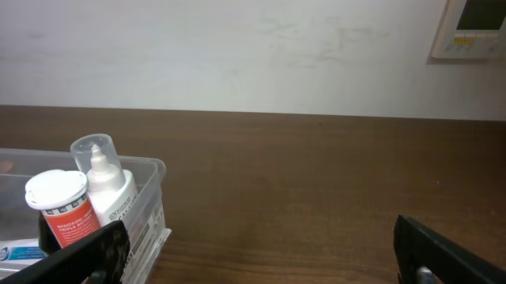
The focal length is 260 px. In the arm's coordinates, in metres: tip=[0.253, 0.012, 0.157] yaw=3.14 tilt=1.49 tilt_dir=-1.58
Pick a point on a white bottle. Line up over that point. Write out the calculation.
White bottle: pixel (111, 189)
Going straight down, the gripper lands: below the picture
Gap right in the picture: about -0.117 m
Gap up in the picture: about 0.103 m
Picture right, in the arm's axes = (cos(yaw), sin(yaw)) = (cos(3.14), sin(3.14)) = (-1.000, 0.002)
Picture up, in the arm's axes = (-sin(yaw), cos(yaw)) = (-0.002, -1.000)
Move = gap right * picture right + gap up * picture up = -0.117 * (-1.000, 0.002) + 0.103 * (-0.002, -1.000) = (0.117, -0.103) m
Target = tip + move = (0.253, 0.012) + (0.117, -0.103) = (0.370, -0.091) m
Length of the move = sqrt(0.117^2 + (-0.103)^2) = 0.156 m
Lined up already (within 0.02 m)? 0.156 >= 0.02, so no
